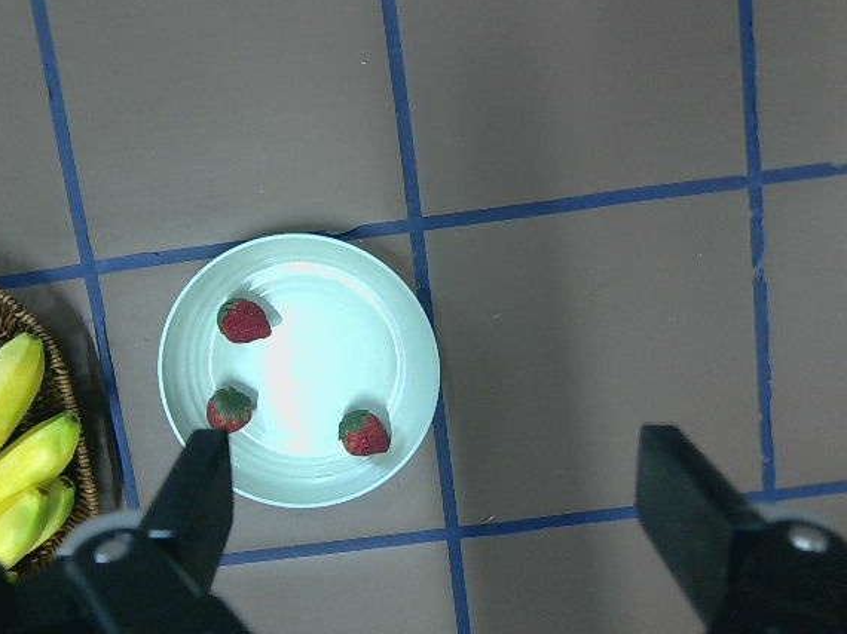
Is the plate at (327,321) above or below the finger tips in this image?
In the image, the plate at (327,321) is above the finger tips.
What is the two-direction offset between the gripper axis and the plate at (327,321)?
Go 2.3 in left and 2.5 in down.
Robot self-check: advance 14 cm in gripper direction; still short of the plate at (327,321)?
Yes.
